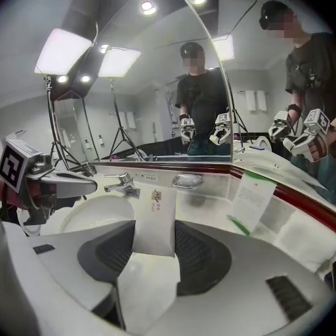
farther from lens, the point at 144,86 or the soap dish seen at 187,180: The point at 144,86.
lens-to-point at 190,153 distance: 98 cm.
viewer distance to the point at 106,96: 138 cm.
